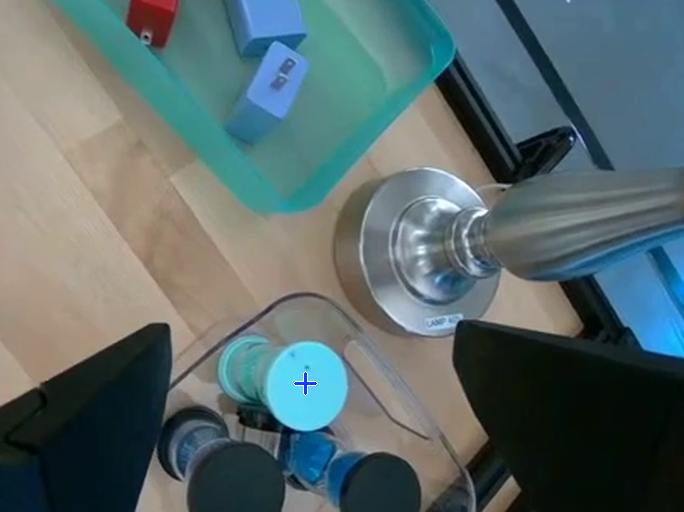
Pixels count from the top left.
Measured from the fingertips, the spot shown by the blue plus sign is 0.150 m away.
